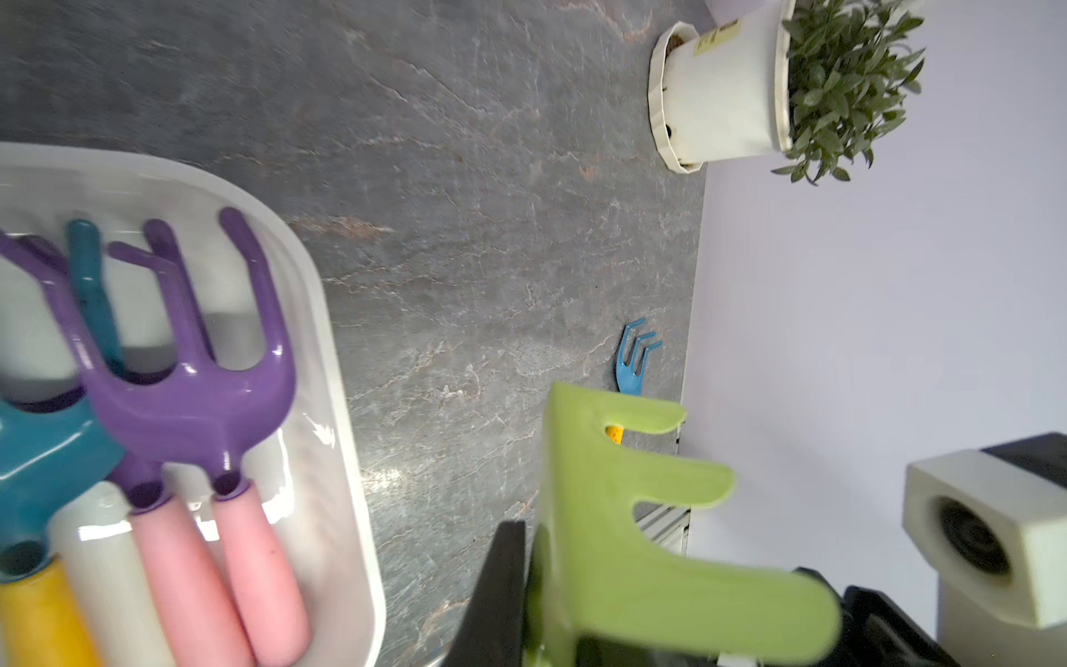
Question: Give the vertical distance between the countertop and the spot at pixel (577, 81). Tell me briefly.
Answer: It's 0.0 in up.

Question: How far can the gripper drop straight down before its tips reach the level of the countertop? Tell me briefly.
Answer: The tips are 7.1 in up.

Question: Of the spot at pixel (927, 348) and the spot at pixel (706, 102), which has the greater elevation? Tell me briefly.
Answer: It's the spot at pixel (927, 348).

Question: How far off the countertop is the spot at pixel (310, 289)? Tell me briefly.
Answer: It's 2.6 in up.

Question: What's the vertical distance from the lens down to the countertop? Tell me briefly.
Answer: It's 9.5 in up.

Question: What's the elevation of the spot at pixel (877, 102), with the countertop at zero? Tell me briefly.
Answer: It's 8.2 in up.

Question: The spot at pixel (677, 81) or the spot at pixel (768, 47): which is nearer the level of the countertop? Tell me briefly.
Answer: The spot at pixel (677, 81) is lower.

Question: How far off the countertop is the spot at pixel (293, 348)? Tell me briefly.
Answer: Its height is 1.7 in.

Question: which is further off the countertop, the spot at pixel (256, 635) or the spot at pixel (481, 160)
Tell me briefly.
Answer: The spot at pixel (256, 635) is higher.

